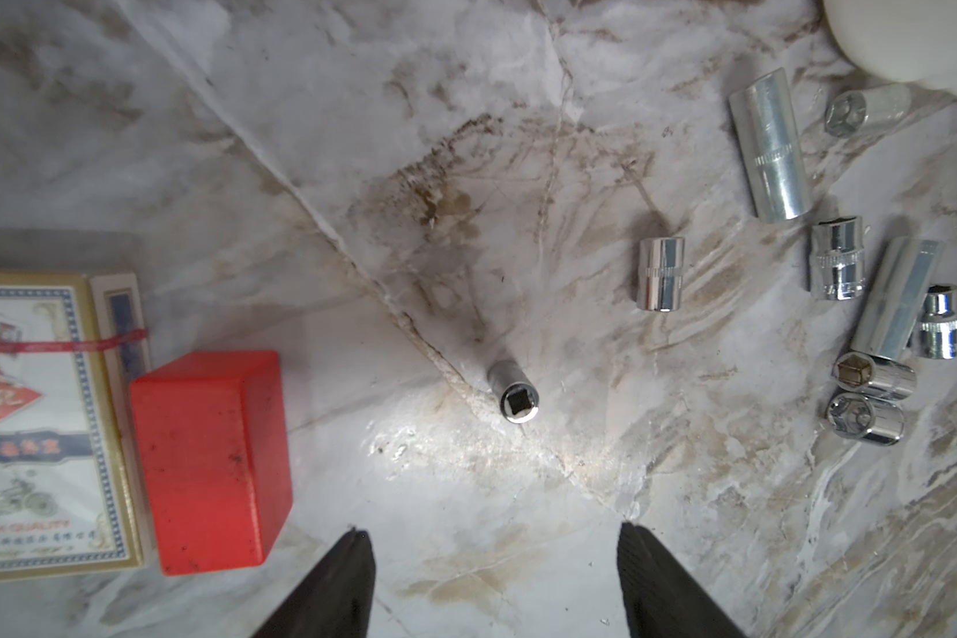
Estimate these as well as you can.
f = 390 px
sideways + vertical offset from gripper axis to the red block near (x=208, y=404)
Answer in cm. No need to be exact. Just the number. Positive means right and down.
(-8, -2)
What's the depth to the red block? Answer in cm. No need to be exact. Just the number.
11
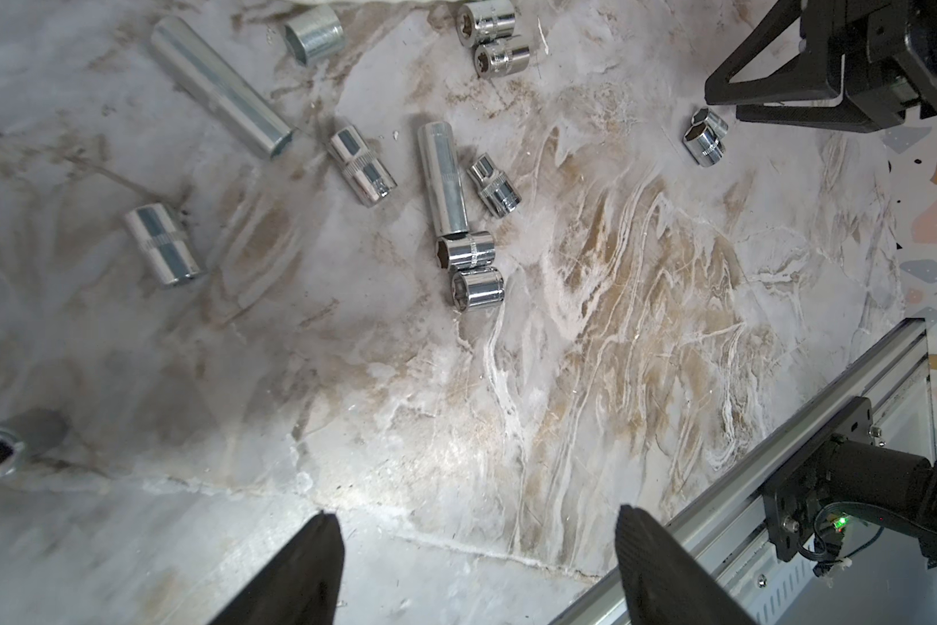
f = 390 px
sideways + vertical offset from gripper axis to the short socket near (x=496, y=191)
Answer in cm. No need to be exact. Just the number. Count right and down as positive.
(1, -5)
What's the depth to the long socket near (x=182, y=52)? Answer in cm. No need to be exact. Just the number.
13
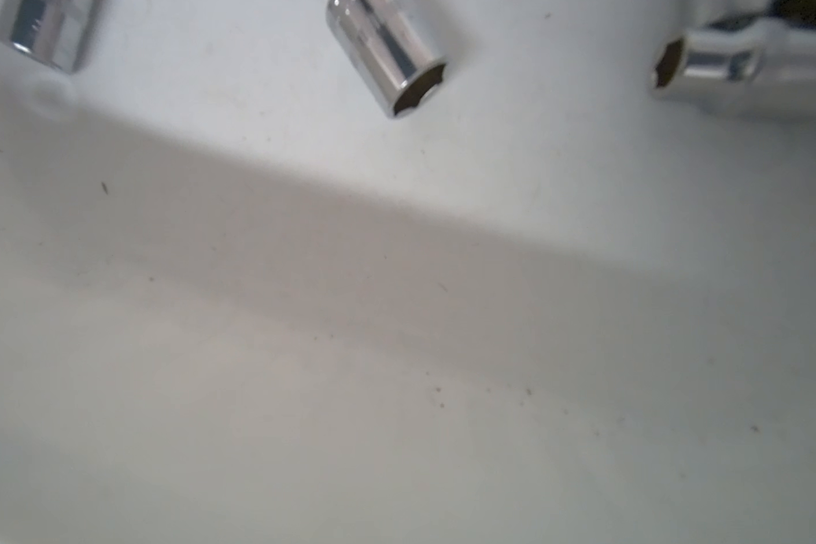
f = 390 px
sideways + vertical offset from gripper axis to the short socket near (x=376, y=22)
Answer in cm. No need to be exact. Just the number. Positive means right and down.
(0, -10)
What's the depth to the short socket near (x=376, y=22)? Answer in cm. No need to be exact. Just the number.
9
